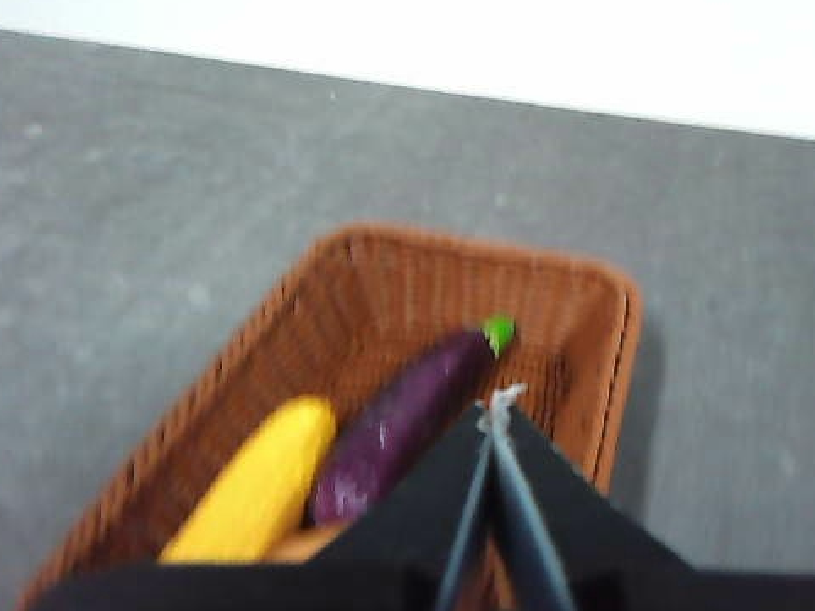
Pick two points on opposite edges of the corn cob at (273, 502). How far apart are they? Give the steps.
Physical size: about 4.0 cm
Edge pixels: (226, 467), (299, 522)
Apparent size = sqrt((299 - 226)^2 + (522 - 467)^2) = 91 px
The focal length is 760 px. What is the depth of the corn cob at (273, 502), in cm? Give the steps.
Distance from the camera = focal length * physical size / apparent size = 760 * 4.0 / 91 = 33.4 cm
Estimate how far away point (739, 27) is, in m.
0.675
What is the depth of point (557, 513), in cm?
9.1
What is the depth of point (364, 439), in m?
0.341
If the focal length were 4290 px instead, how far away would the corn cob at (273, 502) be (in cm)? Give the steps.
Distance from the camera = focal length * physical size / apparent size = 4290 * 4.0 / 91 = 188.6 cm
